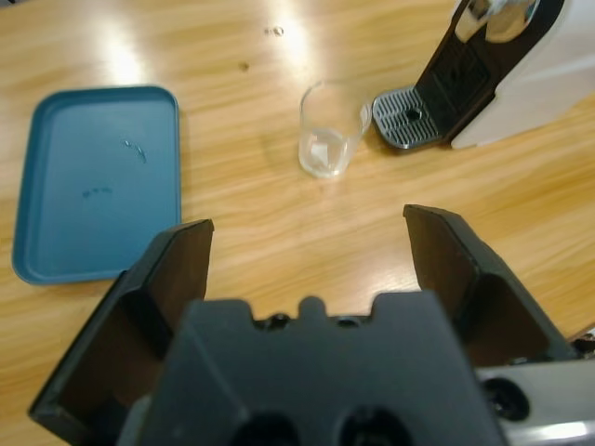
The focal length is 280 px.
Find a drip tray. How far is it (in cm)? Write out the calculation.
Location: (403, 121)
Endpoints: (388, 92), (417, 146)
Apparent size = √((417 − 388)² + (146 − 92)²) = 61 px
Real size ≈ 8.2 cm
Distance = focal length × real size / apparent size = 280 × 8.2 / 61 = 37.6 cm
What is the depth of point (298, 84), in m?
0.38
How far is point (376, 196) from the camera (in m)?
0.35
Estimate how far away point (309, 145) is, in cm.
29.9
